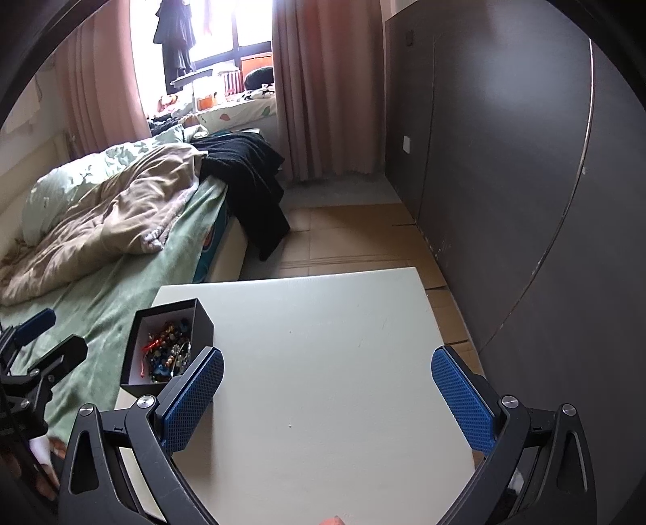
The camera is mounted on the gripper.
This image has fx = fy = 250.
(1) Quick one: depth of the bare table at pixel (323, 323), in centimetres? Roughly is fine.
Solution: roughly 31 centimetres
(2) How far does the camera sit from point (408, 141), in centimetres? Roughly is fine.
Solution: roughly 114 centimetres
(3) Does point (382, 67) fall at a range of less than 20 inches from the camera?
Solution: no
